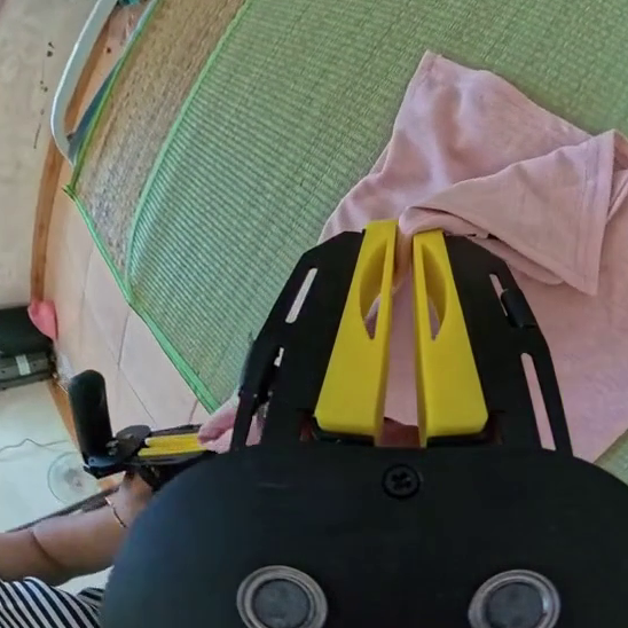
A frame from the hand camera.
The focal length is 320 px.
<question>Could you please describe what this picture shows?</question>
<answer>A black gripper with yellow jaws is holding a piece of fabric laid out on a woven mat, while a person's arm and a second, similar gripper can be seen at the left.</answer>
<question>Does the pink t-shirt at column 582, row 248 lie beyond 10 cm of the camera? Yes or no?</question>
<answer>Yes.</answer>
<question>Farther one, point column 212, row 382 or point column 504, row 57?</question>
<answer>Point column 212, row 382.</answer>
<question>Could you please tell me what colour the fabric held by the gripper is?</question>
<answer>The fabric is light pink.</answer>
